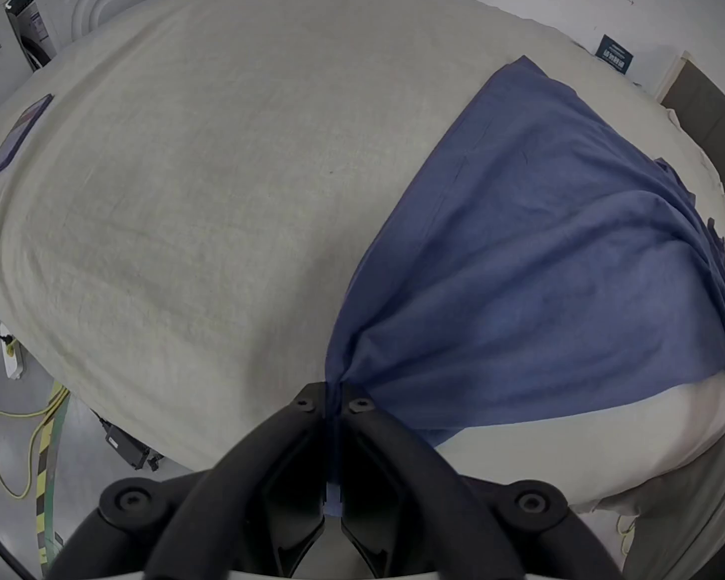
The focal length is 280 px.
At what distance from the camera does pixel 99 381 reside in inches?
4.08

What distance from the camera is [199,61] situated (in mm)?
195

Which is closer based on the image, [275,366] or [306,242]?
[275,366]

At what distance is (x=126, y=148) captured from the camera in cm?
14.7

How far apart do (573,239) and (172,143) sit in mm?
286

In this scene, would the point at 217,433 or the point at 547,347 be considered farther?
the point at 547,347

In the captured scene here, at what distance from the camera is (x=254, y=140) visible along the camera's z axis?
0.522ft

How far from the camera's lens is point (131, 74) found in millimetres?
184

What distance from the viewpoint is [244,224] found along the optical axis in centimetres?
13.8

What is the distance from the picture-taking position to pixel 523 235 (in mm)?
156

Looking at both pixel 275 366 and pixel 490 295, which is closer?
pixel 275 366

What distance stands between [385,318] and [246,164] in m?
0.123

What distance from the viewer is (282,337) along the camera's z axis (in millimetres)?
122

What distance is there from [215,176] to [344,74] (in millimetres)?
152

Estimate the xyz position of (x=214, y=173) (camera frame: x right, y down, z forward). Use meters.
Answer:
(-0.090, -0.071, 0.147)

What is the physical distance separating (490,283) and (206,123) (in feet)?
0.715

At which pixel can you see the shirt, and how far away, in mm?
(530,250), 145 mm

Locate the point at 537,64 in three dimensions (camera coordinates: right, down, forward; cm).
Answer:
(28.9, -33.9, 29.2)
